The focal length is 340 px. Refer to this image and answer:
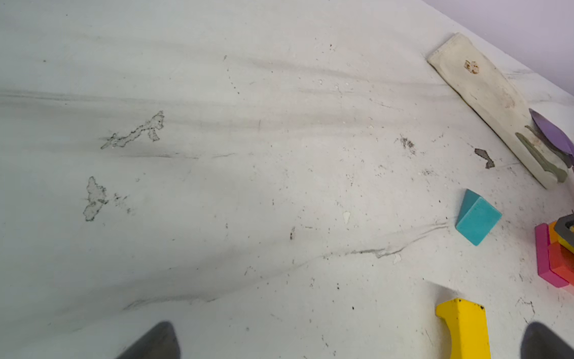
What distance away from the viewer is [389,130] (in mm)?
359

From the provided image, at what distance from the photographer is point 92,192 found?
24.8 centimetres

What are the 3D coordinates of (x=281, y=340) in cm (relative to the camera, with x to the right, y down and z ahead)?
(-0.1, 9.8, 23.9)

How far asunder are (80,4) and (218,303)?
253 mm

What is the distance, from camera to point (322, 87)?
14.01 inches

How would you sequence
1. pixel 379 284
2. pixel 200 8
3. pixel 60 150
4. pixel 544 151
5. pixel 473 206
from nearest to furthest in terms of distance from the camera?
pixel 60 150 → pixel 379 284 → pixel 473 206 → pixel 200 8 → pixel 544 151

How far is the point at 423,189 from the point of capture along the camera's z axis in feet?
1.104

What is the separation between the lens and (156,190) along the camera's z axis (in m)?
0.260

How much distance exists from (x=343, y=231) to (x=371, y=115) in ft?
0.449

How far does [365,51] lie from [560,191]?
0.326 meters

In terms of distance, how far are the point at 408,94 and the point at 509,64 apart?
0.959ft

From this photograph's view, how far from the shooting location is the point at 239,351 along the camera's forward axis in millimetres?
230

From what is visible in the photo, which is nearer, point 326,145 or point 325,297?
point 325,297

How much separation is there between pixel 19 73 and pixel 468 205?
38.5 cm

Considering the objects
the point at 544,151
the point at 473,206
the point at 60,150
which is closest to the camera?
the point at 60,150

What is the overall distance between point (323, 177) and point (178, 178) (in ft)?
0.377

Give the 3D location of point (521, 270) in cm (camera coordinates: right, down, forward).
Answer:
(24.7, 9.1, 32.9)

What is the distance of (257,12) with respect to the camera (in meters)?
0.376

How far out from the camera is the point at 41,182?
243 millimetres

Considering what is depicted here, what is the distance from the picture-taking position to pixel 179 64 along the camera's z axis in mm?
313

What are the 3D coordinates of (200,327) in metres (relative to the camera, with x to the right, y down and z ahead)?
(-0.049, 0.083, 0.231)

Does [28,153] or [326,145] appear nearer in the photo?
[28,153]

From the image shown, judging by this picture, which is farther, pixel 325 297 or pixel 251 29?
pixel 251 29
